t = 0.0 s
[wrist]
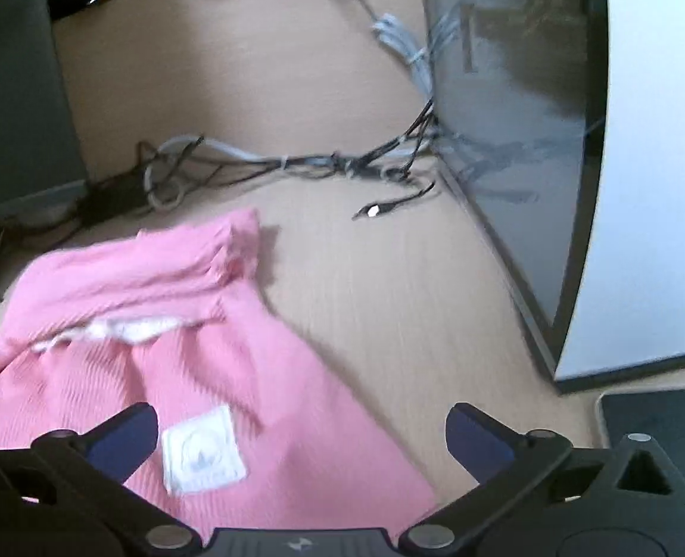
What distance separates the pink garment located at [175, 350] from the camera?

From the viewpoint of this photo, the pink garment located at [175, 350] is 27.4 cm away.

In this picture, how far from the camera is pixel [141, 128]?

The picture puts pixel [141, 128] at a depth of 53.3 cm.

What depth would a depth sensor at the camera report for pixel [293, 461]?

The distance between the lens and pixel [293, 461] is 22.0 cm.

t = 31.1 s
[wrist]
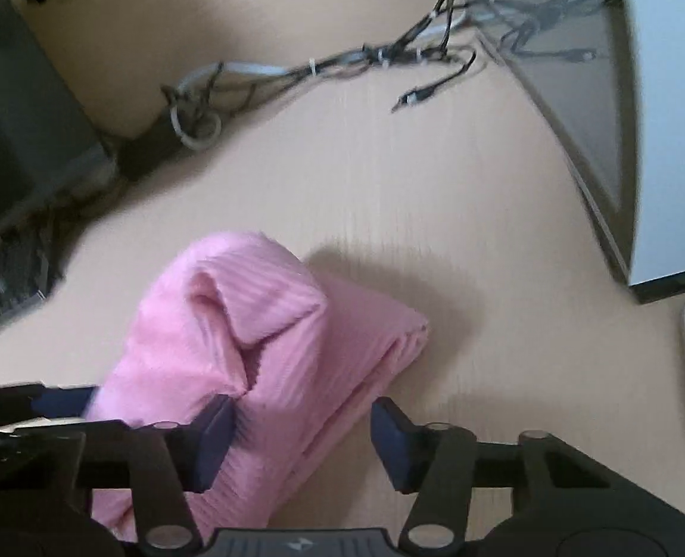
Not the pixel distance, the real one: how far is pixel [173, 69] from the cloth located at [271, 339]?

The direct distance between pixel [173, 69] and the cloth located at [271, 339] works out to 48.8 cm.

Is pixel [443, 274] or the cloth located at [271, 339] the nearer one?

Comparing pixel [443, 274] with the cloth located at [271, 339], the nearer to the camera is the cloth located at [271, 339].

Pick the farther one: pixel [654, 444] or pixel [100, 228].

Given pixel [654, 444] and pixel [100, 228], the farther one from the lens is pixel [100, 228].

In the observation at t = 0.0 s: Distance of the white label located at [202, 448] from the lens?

Looking through the camera, the white label located at [202, 448] is about 22.5 cm away.

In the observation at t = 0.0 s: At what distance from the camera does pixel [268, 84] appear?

Looking through the camera, pixel [268, 84] is about 51.4 cm away.

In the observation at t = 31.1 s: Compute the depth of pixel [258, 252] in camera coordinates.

Along the camera's viewing axis, pixel [258, 252] is 15.6 cm out.

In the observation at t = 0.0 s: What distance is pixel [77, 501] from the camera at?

Along the camera's viewing axis, pixel [77, 501] is 5.8 cm out.

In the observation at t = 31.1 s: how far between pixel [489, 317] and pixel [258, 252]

Pixel [489, 317] and pixel [258, 252] sit about 11.8 cm from each other.

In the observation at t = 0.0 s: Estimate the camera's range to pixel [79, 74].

The distance between the lens and pixel [79, 74] is 48.3 cm.

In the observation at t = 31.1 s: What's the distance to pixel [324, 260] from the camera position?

The distance between the lens and pixel [324, 260] is 28.4 cm.

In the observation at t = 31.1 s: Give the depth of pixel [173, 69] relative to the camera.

The distance between the camera and pixel [173, 69] comes out to 49.9 cm.

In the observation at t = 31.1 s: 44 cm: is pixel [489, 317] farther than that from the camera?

No.

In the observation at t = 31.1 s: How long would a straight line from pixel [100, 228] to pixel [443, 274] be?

The vector from pixel [100, 228] to pixel [443, 274] has a length of 43.3 cm.

